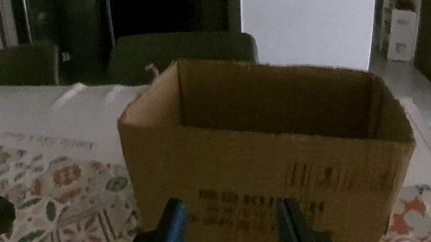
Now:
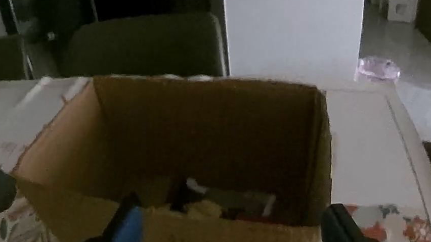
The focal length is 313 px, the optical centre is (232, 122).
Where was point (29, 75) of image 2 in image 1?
[59, 82]
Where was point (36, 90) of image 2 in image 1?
[71, 93]
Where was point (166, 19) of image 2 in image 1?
[206, 36]
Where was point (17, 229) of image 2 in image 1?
[69, 210]
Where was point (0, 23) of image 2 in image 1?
[14, 41]
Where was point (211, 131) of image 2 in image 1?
[283, 112]
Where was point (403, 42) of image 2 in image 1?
[403, 79]
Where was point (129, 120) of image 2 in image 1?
[206, 102]
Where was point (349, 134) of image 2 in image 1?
hidden
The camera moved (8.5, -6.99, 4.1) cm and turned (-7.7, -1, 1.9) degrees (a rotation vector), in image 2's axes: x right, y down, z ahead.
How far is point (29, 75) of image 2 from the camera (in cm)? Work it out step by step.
Match in image 1: (59, 82)
Lens distortion: too large to triangulate
Estimated depth: about 73.8 cm
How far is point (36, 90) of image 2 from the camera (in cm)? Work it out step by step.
Match in image 1: (71, 93)
Lens distortion: too large to triangulate
Estimated depth: about 64.2 cm
